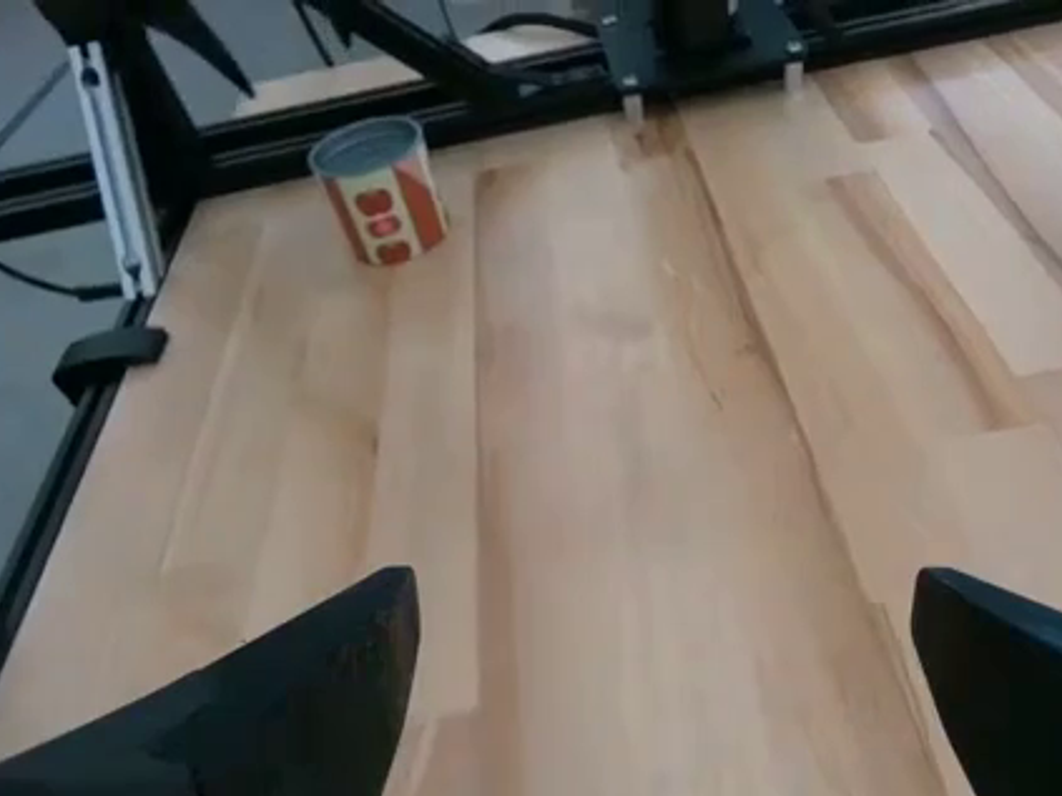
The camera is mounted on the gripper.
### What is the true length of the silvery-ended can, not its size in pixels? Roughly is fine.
85 mm

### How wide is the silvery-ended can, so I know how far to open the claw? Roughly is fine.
57 mm

